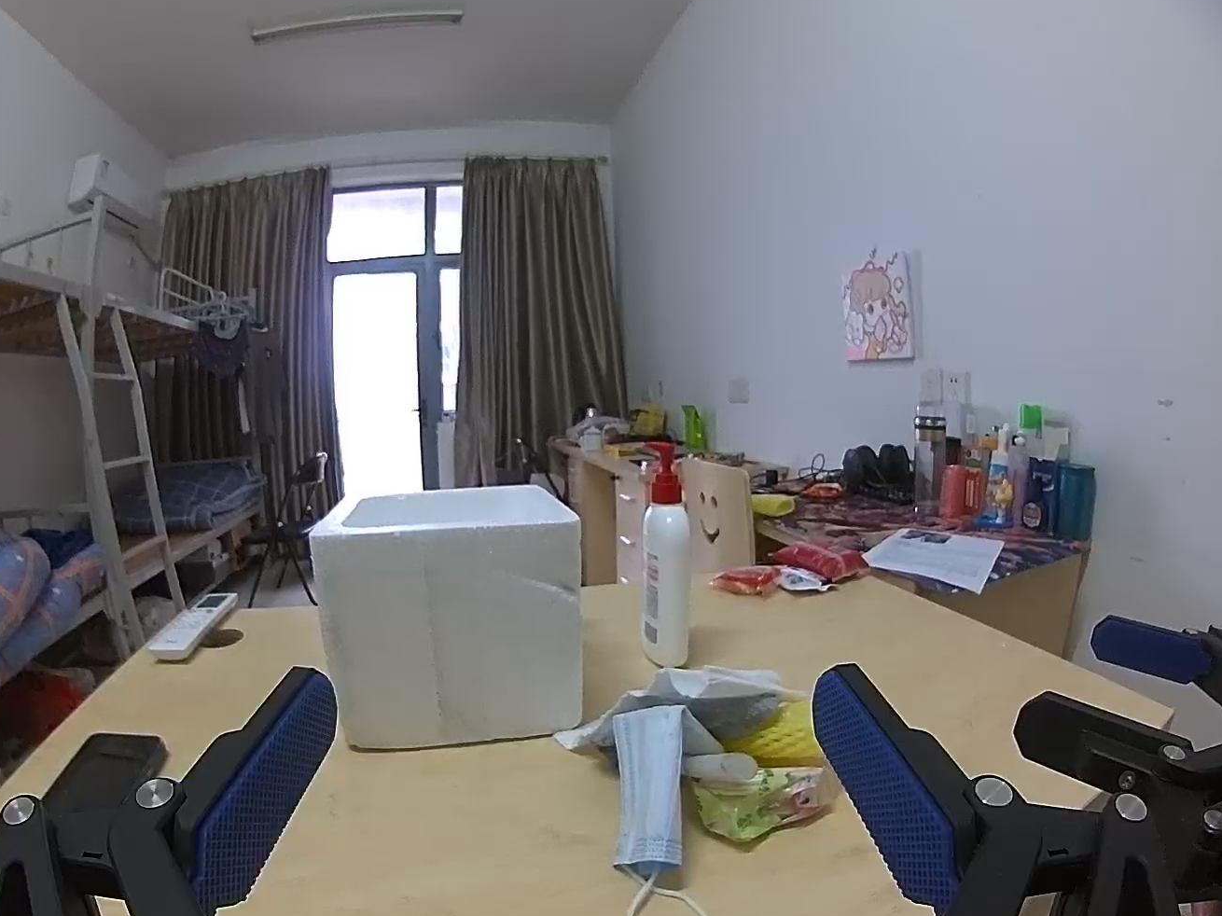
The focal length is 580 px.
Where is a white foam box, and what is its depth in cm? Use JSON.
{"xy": [447, 594], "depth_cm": 35.8}
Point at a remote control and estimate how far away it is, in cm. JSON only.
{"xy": [187, 628], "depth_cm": 52.2}
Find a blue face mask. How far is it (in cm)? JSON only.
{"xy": [649, 738], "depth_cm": 29.0}
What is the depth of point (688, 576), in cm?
48.9
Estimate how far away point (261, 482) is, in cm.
335.4
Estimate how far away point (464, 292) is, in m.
3.62
